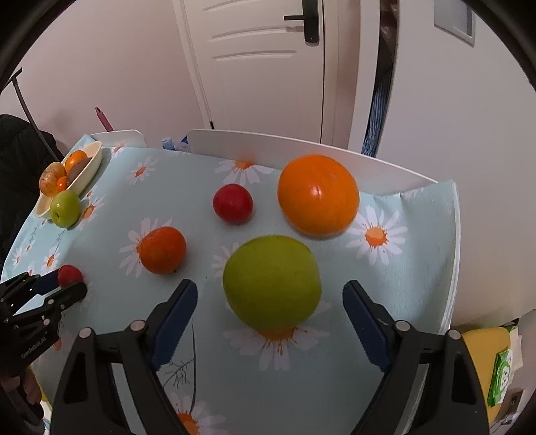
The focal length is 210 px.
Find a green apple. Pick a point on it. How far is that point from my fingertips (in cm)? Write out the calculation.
Where the fingertips would meet: pixel (270, 284), depth ≈ 12.9 cm
Green apple: pixel (272, 287), depth ≈ 8.9 cm
Ahead = object depth − fingertip depth = 8.9 − 12.9 = -4.0 cm
Right of the fingertips ≈ 0.1 cm
Down from the fingertips ≈ -1.0 cm
Straight-line distance = √(ahead² + right² + down²) = √((-4.0)² + 0.1² + (-1.0)²) = 4.1 cm
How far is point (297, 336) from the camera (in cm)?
11.4
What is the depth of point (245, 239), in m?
0.159
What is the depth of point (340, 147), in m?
1.035
